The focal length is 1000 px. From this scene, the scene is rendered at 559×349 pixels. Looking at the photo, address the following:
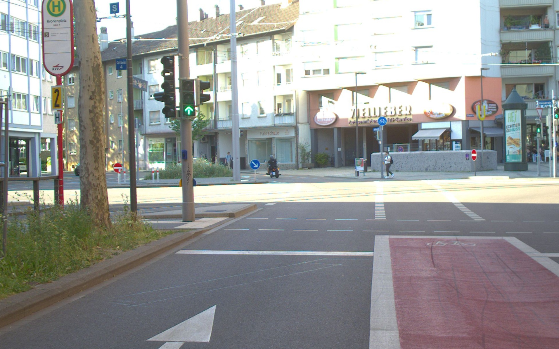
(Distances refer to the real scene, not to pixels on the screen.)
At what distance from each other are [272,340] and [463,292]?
345cm

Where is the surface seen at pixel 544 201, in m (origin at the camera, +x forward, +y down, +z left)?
(30.05, 0.80, -7.95)

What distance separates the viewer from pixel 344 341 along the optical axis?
324 inches

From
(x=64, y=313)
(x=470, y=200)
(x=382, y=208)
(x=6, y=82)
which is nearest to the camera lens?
(x=64, y=313)

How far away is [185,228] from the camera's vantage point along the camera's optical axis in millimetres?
19386

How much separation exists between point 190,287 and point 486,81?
6844 centimetres

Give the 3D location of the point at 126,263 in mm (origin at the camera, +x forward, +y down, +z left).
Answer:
(12924, 1148, 1969)

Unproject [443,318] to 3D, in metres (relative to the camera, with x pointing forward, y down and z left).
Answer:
(9.26, 1.32, -1.51)

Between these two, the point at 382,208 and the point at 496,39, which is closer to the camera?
the point at 382,208

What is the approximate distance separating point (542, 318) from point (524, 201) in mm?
21536

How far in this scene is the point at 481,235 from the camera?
720 inches

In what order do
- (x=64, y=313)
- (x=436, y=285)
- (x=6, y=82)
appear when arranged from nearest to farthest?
(x=64, y=313)
(x=436, y=285)
(x=6, y=82)

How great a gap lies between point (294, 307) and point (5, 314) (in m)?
2.81

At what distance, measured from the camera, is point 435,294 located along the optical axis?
35.6 ft

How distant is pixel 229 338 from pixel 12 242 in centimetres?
414

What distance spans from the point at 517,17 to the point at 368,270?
69.9 m

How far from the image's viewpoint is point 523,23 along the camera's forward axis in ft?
259

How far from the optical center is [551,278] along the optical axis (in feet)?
40.1

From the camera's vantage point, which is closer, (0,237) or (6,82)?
(0,237)

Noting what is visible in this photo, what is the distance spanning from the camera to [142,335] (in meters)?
8.49

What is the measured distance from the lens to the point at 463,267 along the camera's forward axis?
1338 centimetres

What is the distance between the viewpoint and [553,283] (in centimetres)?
1178

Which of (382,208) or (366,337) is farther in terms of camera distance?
(382,208)
